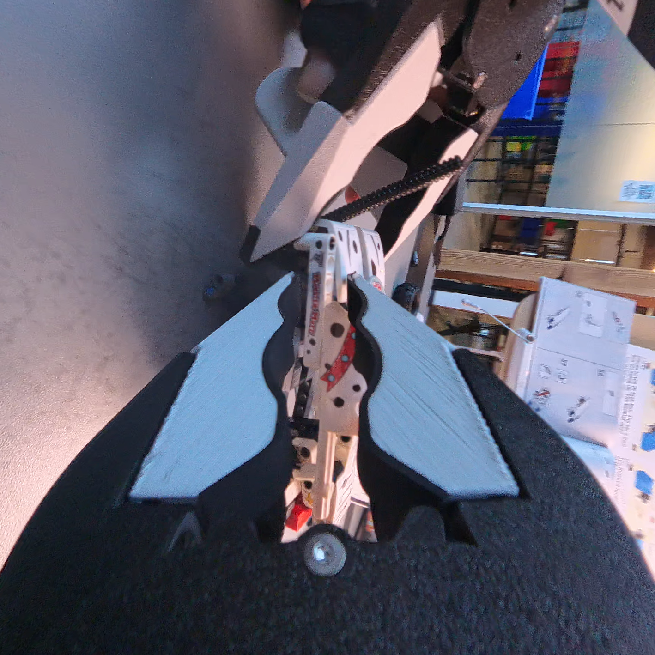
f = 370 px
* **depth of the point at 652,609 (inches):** 2.0
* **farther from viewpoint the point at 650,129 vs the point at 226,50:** point at 650,129
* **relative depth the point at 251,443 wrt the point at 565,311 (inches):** -16.3
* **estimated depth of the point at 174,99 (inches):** 5.9
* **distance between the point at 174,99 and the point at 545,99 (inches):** 209.8
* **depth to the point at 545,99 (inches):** 162.2
